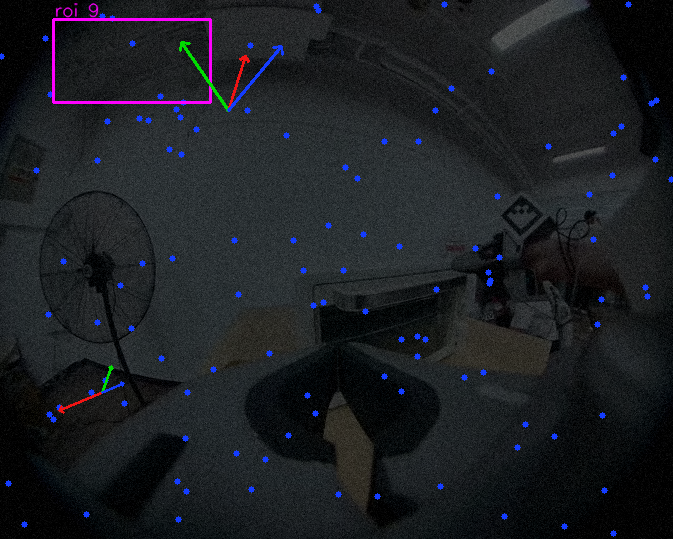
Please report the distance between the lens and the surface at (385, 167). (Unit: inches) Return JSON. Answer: {"estimate_in": 49.5}
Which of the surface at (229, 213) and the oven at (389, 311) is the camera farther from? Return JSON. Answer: {"estimate": "surface at (229, 213)"}
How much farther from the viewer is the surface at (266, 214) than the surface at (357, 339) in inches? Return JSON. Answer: {"estimate_in": 27.8}
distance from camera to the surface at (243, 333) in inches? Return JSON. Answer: {"estimate_in": 22.3}
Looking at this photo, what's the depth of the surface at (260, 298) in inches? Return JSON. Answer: {"estimate_in": 38.9}
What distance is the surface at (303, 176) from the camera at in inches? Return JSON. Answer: {"estimate_in": 41.2}
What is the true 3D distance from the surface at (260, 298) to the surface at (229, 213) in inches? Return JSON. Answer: {"estimate_in": 23.8}
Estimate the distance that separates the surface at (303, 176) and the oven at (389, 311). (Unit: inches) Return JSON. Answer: {"estimate_in": 43.6}
